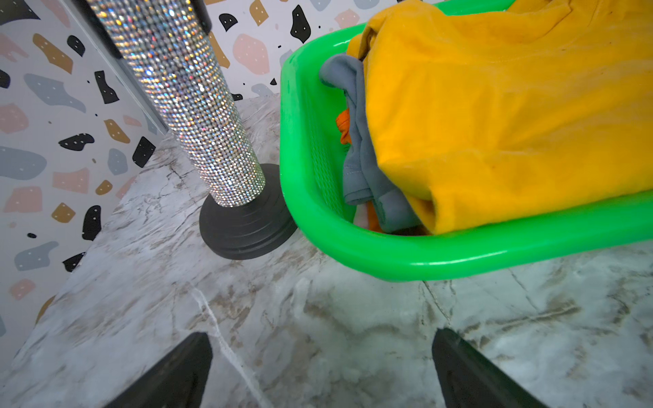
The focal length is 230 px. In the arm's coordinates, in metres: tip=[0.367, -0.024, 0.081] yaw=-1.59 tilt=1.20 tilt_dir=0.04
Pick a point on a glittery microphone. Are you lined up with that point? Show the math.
Glittery microphone: pixel (198, 105)
Spot straight below the gripper: (339, 369)
Error right in the image ≈ -0.053 m
Error up in the image ≈ 0.085 m
Image right, in the arm's axes = (cos(yaw), sin(yaw)) = (cos(-1.59), sin(-1.59)) = (-0.019, -1.000)
Image up, in the arm's axes = (-sin(yaw), cos(yaw)) = (1.000, -0.019)
Move = error right × image right + error up × image up = -0.053 × (-0.019, -1.000) + 0.085 × (1.000, -0.019) = (0.086, 0.051) m
New position = tip + move = (0.367, -0.024) + (0.086, 0.051) = (0.453, 0.027) m
Length of the move = √(0.086² + 0.051²) = 0.100 m
Lined up (within 0.02 m)? 0.100 ≥ 0.02, so no
